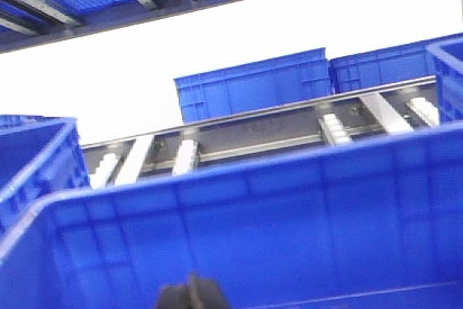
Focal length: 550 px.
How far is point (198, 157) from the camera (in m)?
1.15
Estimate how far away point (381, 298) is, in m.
0.53
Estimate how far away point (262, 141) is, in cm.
114.8
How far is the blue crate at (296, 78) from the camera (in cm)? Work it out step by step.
True span ≈ 39.4 cm
Opposite edges: (180, 101), (329, 70)
Apparent span = √((329 - 180)² + (101 - 70)²) = 152 px
Depth = focal length · true span / apparent span = 550 · 39.4 / 152 = 142.6 cm
